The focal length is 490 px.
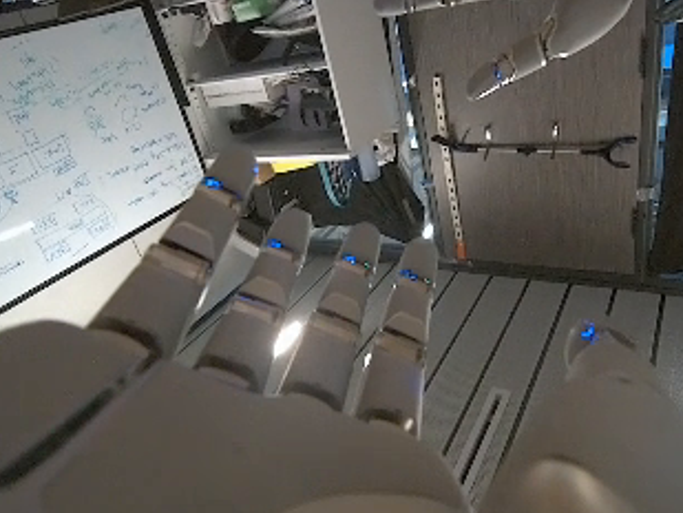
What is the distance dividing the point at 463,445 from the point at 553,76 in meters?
1.24

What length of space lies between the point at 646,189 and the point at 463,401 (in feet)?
3.26

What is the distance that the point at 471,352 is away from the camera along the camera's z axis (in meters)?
1.92

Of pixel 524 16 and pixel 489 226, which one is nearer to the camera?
pixel 524 16

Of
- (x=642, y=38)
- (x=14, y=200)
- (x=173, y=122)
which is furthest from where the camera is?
(x=173, y=122)

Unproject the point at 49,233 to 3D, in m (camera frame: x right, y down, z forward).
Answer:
(-1.024, -0.071, 1.898)

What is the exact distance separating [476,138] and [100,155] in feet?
4.73

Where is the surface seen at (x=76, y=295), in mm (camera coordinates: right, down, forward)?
(-1067, 153, 2154)

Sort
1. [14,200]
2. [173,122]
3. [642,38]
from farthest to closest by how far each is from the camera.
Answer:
[173,122]
[14,200]
[642,38]

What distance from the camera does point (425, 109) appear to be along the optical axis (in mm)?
2027

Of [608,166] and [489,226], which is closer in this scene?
[608,166]

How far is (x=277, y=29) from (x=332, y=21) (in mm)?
309

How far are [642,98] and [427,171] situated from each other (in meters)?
0.87

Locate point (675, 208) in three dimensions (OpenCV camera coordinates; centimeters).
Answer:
(123.8, -16.3, 168.0)

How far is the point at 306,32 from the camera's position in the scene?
1867 millimetres

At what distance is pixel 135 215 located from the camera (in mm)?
2087

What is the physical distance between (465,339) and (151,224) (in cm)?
137.0

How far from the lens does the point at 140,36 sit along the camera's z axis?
1.99m

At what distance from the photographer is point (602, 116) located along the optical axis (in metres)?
1.67

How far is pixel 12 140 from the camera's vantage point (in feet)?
5.82

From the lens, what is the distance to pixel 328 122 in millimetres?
2067

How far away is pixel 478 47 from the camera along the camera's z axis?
1806 mm
